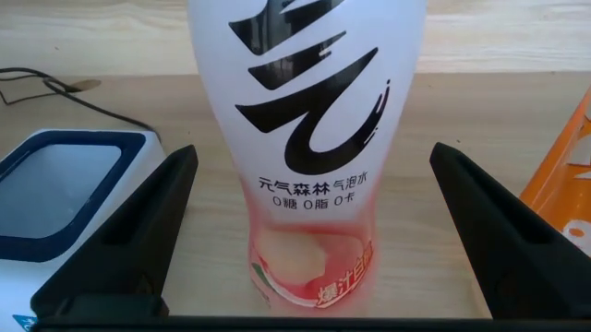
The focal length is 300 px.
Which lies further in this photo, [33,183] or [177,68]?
[177,68]

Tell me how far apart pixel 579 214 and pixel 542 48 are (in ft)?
1.253

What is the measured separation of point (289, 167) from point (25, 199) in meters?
0.165

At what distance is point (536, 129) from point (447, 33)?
159 millimetres

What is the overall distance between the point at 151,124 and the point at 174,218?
28.5 centimetres

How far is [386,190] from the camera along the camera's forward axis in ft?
0.778

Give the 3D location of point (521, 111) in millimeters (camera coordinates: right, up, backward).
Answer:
(248, 61, -322)

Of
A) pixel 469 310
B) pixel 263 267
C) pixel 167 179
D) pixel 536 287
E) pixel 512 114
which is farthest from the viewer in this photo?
pixel 512 114

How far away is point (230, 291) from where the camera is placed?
0.178 meters

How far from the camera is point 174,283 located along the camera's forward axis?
186 millimetres

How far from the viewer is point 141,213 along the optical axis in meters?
0.084

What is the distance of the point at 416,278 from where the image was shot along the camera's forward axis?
17.9 cm

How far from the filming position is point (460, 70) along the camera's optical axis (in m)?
0.401

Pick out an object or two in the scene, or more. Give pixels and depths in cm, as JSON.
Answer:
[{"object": "pink bottle", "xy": [305, 158], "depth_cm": 8.1}]

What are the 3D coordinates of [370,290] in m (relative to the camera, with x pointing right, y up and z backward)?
(0.045, -0.072, -0.174)

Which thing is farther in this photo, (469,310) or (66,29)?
(66,29)

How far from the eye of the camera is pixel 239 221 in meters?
0.222

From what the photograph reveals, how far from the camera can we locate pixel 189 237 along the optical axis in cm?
21.3
